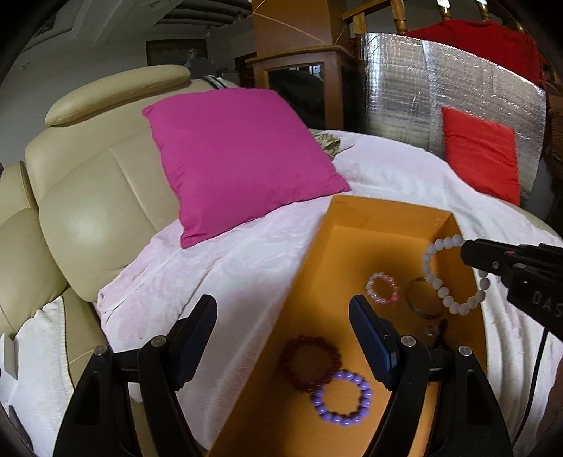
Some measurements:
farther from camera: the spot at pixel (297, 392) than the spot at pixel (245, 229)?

no

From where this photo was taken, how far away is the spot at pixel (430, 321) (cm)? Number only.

19.2

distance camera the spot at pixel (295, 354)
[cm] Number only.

19.9

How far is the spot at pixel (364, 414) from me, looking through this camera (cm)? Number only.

13.5

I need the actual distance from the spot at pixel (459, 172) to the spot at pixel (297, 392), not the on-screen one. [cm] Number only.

88.2

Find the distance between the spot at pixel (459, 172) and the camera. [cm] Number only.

58.3

